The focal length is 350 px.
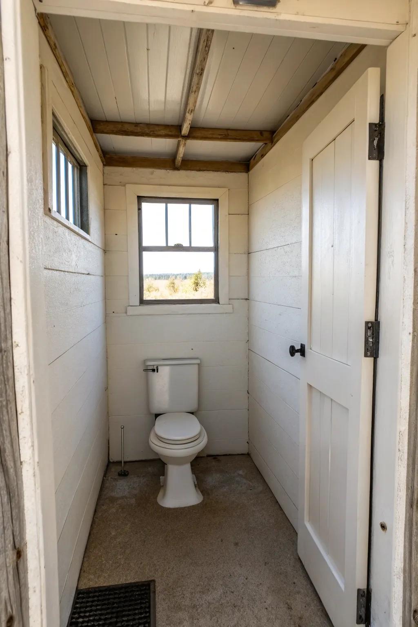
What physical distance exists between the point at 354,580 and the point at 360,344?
31.3 inches

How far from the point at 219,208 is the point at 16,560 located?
2.47m

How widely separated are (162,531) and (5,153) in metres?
2.01

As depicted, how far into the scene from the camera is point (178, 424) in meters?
2.35

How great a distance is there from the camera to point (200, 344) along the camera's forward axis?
2.78 m

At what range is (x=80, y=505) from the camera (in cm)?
170

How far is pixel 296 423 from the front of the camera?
190 cm

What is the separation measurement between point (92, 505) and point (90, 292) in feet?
4.06

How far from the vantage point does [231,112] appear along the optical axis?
6.54 ft

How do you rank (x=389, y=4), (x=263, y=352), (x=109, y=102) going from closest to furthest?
(x=389, y=4) → (x=109, y=102) → (x=263, y=352)

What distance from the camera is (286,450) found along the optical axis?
2.05 meters

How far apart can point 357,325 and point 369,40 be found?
0.82 metres

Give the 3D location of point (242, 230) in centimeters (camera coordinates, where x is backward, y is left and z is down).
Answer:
(-279, -27, -67)

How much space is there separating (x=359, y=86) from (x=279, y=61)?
1.81 feet

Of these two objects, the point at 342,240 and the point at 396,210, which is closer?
the point at 396,210

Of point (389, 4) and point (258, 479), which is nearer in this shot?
point (389, 4)

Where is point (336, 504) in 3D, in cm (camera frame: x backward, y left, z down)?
(-135, -49, 74)

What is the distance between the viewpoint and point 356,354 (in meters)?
1.16

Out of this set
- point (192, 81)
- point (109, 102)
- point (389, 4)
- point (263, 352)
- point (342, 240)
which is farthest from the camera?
point (263, 352)

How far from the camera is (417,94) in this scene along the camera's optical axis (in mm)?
920

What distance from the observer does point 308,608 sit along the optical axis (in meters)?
1.49

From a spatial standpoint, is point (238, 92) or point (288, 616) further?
point (238, 92)

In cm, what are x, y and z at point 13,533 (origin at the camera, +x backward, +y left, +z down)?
(-71, 40, 45)
